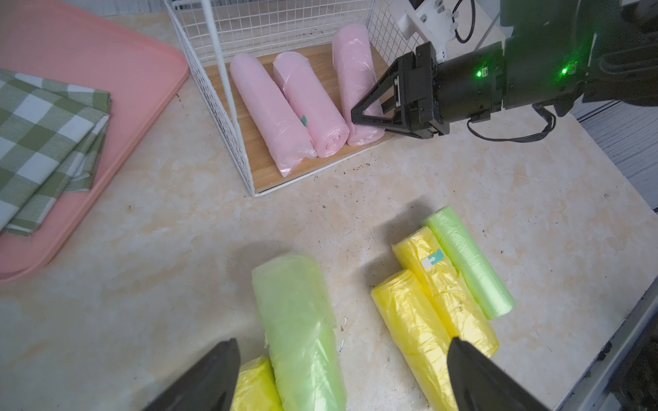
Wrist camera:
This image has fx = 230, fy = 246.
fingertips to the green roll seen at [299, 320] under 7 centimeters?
no
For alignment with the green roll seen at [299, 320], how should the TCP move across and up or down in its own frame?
left: 3.3 centimeters; down: 7.9 centimeters
